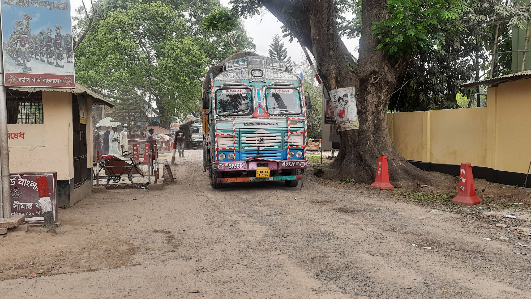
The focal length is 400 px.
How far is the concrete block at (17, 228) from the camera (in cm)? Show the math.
Opposite edges: (8, 229), (28, 228)
Actual size ~ 31.7 cm
Size in pixels = sqrt((28 - 8)**2 + (229 - 228)**2) = 20 px
Depth = focal length * actual size / size in pixels = 400 * 31.7 / 20 = 634.0 cm
